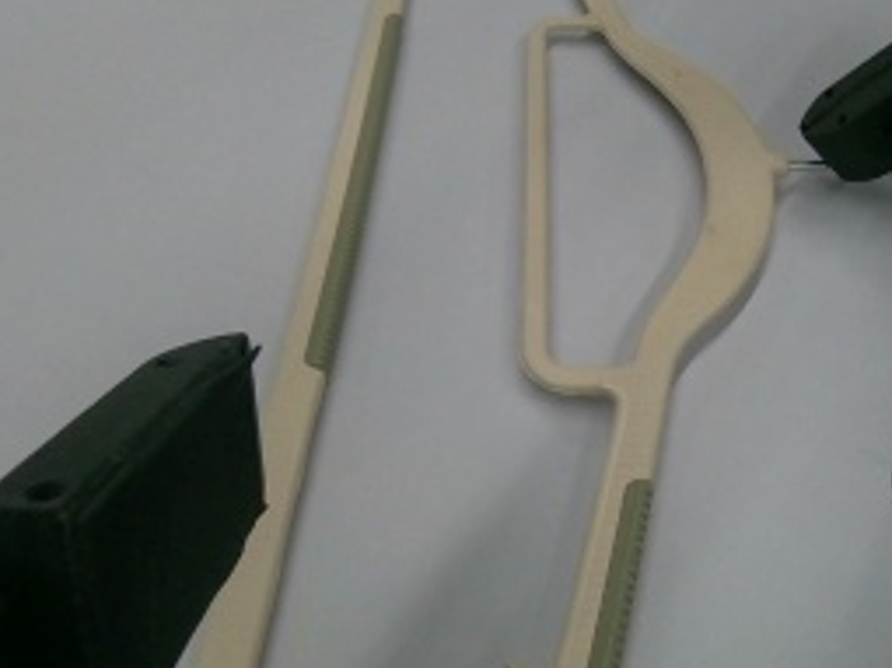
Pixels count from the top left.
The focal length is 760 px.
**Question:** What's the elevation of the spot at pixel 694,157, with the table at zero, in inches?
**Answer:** 0.0 inches

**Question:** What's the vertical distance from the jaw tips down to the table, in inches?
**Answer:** 2.3 inches

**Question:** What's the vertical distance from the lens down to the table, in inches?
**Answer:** 5.9 inches

